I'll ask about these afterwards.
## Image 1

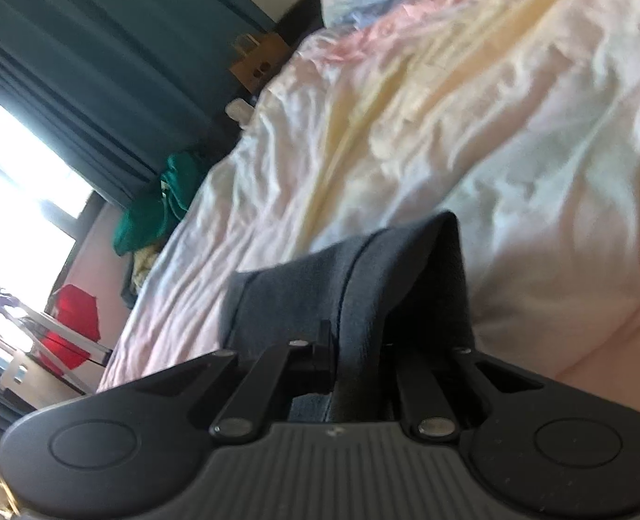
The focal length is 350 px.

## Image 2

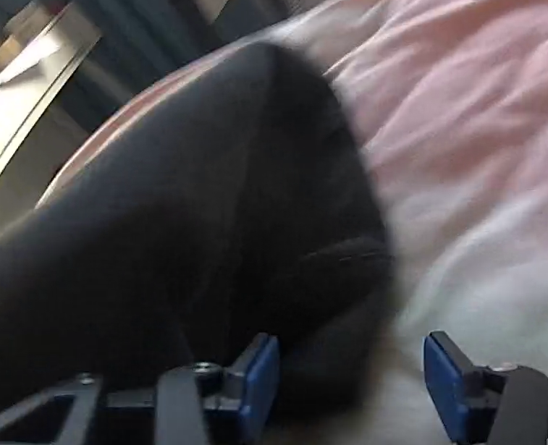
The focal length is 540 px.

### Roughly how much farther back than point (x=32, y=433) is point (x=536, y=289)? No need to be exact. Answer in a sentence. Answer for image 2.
Taking point (x=32, y=433) as the reference, point (x=536, y=289) is farther away by 0.1 m.

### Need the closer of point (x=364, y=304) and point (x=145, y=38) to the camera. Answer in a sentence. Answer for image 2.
Depth-wise, of point (x=364, y=304) and point (x=145, y=38), the nearer is point (x=364, y=304).

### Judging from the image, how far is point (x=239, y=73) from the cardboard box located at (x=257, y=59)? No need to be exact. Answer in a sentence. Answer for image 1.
The distance from point (x=239, y=73) to the cardboard box located at (x=257, y=59) is 0.1 m.

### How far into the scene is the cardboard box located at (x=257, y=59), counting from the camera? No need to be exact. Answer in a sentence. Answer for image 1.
The camera sees the cardboard box located at (x=257, y=59) at a depth of 1.3 m.

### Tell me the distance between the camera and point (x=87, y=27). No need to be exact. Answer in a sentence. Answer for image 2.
As far as I can tell, point (x=87, y=27) is 1.6 m from the camera.

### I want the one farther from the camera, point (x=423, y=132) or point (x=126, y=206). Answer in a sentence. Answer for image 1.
Checking point (x=423, y=132) against point (x=126, y=206), the farther from the camera turns out to be point (x=126, y=206).

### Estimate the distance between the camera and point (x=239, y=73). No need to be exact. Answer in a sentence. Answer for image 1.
Point (x=239, y=73) is at a depth of 1.3 m.

